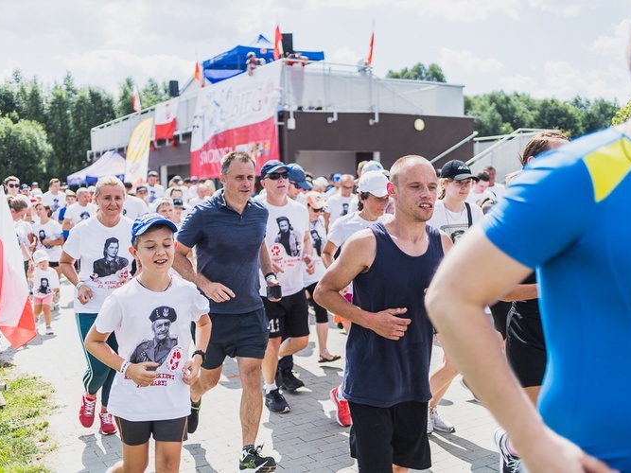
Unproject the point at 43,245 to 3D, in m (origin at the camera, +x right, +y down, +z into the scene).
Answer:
(-4.91, 0.16, 12.03)

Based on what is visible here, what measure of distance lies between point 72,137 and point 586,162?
60.5 meters

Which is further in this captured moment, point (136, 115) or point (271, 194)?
point (136, 115)

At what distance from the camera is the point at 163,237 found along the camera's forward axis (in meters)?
3.88

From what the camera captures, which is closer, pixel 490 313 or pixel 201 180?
pixel 490 313

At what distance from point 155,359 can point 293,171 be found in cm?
413

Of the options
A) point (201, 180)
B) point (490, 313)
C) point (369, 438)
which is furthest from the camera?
point (201, 180)

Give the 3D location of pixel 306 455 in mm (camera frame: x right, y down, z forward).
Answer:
(-65, 1692, 5108)

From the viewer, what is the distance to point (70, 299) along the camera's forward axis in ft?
44.1

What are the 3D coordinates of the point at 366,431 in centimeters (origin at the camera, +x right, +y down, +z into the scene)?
(27, 103, 349)

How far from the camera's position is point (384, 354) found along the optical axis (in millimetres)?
3538

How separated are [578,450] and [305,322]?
546 centimetres

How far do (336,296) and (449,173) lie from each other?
2800 mm

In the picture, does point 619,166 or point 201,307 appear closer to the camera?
point 619,166

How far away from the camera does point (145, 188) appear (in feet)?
47.3

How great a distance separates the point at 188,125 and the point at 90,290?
2181cm

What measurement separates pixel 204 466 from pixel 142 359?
1578 millimetres

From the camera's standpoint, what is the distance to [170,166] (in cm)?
3436

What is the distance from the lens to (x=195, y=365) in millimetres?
3852

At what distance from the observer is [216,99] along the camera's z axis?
72.3 feet

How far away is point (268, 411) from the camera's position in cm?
621

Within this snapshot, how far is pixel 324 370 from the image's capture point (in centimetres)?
757

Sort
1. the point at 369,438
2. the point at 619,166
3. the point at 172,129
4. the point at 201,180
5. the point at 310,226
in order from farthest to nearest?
the point at 172,129, the point at 201,180, the point at 310,226, the point at 369,438, the point at 619,166
